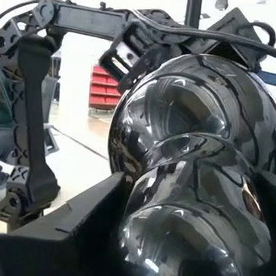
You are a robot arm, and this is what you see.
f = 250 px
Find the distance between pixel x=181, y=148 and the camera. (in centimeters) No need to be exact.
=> about 10 centimeters
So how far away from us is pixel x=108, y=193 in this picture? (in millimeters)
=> about 83 millimeters
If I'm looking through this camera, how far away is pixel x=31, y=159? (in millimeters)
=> about 455 millimeters
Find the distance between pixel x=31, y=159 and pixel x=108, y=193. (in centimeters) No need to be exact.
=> about 41 centimeters
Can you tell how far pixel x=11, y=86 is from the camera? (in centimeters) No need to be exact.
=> about 44 centimeters
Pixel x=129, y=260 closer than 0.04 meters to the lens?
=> no
